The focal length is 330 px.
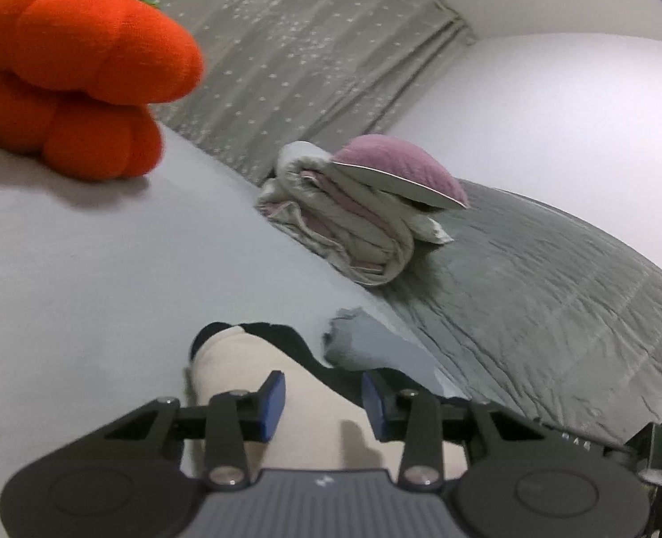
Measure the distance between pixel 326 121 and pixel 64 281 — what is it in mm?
2365

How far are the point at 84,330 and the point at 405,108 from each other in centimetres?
270.1

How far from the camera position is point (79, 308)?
180 millimetres

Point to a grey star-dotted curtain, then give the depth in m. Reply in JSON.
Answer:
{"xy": [309, 70], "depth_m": 2.090}

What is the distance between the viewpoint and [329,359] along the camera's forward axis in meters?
0.405

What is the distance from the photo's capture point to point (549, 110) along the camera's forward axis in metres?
1.272

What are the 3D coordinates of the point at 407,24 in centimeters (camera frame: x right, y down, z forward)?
(60.6, -195.4, 207.2)

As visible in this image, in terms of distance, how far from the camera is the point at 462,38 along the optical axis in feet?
7.246

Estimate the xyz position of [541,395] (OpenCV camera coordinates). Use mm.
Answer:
(481, 272, 608)

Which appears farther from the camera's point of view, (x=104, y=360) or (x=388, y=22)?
(x=388, y=22)

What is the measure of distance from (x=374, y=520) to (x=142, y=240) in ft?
1.183

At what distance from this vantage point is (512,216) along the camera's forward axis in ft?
3.469

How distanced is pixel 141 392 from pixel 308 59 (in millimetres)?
2458

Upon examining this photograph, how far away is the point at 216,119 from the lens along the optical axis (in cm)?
204.0

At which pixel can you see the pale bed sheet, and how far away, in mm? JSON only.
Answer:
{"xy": [82, 271], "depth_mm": 211}

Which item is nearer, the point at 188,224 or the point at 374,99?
the point at 188,224

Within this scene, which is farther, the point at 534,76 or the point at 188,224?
the point at 534,76

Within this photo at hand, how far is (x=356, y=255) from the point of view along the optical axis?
105.6cm

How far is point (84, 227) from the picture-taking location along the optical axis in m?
0.256
